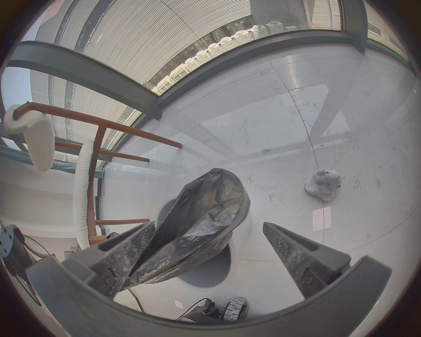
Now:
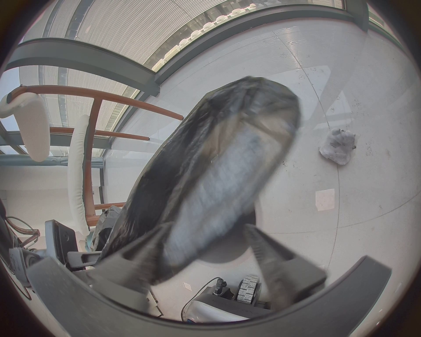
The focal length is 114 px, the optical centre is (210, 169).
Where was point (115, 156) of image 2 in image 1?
[114, 168]
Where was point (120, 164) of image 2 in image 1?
[119, 179]
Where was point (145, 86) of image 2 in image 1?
[148, 108]
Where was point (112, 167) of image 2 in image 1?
[110, 179]
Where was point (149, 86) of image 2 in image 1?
[151, 109]
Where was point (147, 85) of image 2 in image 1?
[150, 108]
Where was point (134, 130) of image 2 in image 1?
[135, 148]
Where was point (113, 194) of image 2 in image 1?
[110, 206]
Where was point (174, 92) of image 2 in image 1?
[175, 119]
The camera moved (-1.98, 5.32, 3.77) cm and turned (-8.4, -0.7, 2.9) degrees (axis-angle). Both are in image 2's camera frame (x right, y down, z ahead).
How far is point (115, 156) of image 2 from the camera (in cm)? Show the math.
Same point in image 1: (114, 168)
Lens distortion: too large to triangulate
Depth ≈ 125.1 cm
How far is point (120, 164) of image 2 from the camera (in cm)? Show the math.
Same point in image 1: (119, 179)
Lens distortion: too large to triangulate
Depth ≈ 109.7 cm
